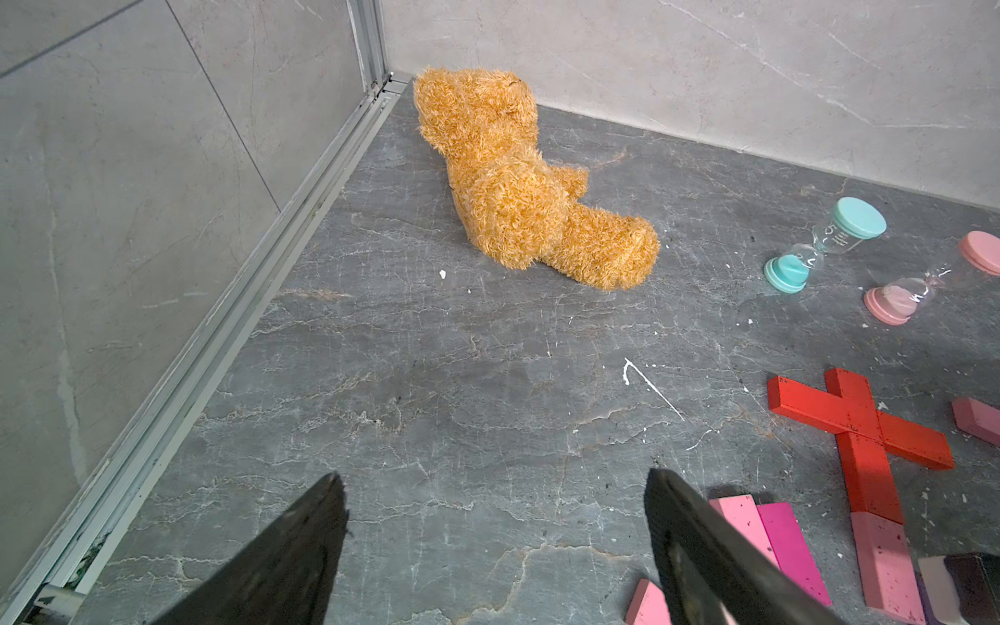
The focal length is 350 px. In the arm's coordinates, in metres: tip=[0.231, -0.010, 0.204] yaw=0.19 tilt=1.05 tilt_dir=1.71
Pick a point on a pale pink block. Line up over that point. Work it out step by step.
Pale pink block: pixel (880, 539)
Spot straight below the gripper: (475, 527)
Gap right in the image ≈ 0.307 m
Gap up in the image ≈ -0.009 m
Image right, in the arm's axes = (cos(yaw), sin(yaw)) = (cos(0.19), sin(0.19)) = (0.982, 0.189)
Image up, in the arm's axes = (-sin(yaw), cos(yaw)) = (-0.189, 0.982)
Move = gap right × image right + gap up × image up = 0.307 × (0.982, 0.189) + (-0.009) × (-0.189, 0.982) = (0.303, 0.049) m
Target = tip + move = (0.231, -0.010) + (0.303, 0.049) = (0.534, 0.039) m
Distance to move = √(0.303² + 0.049²) = 0.307 m
Lined up already (within 0.02 m)? 0.307 ≥ 0.02, so no
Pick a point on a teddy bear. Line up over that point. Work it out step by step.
Teddy bear: pixel (525, 220)
Spot straight below the gripper: (475, 527)
Gap right in the image ≈ 0.023 m
Gap up in the image ≈ 0.151 m
Image right, in the arm's axes = (cos(yaw), sin(yaw)) = (cos(0.19), sin(0.19)) = (0.982, 0.189)
Image up, in the arm's axes = (-sin(yaw), cos(yaw)) = (-0.189, 0.982)
Move = gap right × image right + gap up × image up = 0.023 × (0.982, 0.189) + 0.151 × (-0.189, 0.982) = (-0.006, 0.153) m
Target = tip + move = (0.231, -0.010) + (-0.006, 0.153) = (0.225, 0.143) m
Distance to move = √((-0.006)² + 0.153²) = 0.153 m
Lined up already (within 0.02 m)? 0.153 ≥ 0.02, so no
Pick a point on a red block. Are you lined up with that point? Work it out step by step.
Red block: pixel (873, 496)
Spot straight below the gripper: (475, 527)
Gap right in the image ≈ 0.316 m
Gap up in the image ≈ 0.019 m
Image right, in the arm's axes = (cos(yaw), sin(yaw)) = (cos(0.19), sin(0.19)) = (0.982, 0.189)
Image up, in the arm's axes = (-sin(yaw), cos(yaw)) = (-0.189, 0.982)
Move = gap right × image right + gap up × image up = 0.316 × (0.982, 0.189) + 0.019 × (-0.189, 0.982) = (0.307, 0.078) m
Target = tip + move = (0.231, -0.010) + (0.307, 0.078) = (0.538, 0.068) m
Distance to move = √(0.307² + 0.078²) = 0.317 m
Lined up (within 0.02 m)? 0.317 ≥ 0.02, so no
